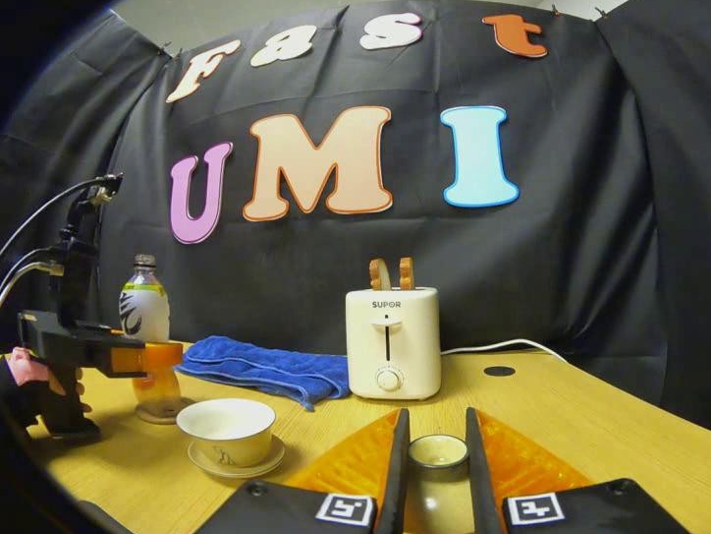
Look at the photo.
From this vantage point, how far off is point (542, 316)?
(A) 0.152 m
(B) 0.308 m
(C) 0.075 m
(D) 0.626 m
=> D
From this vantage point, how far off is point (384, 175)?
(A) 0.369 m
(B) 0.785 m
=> B
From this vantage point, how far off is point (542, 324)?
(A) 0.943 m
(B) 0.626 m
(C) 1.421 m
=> B
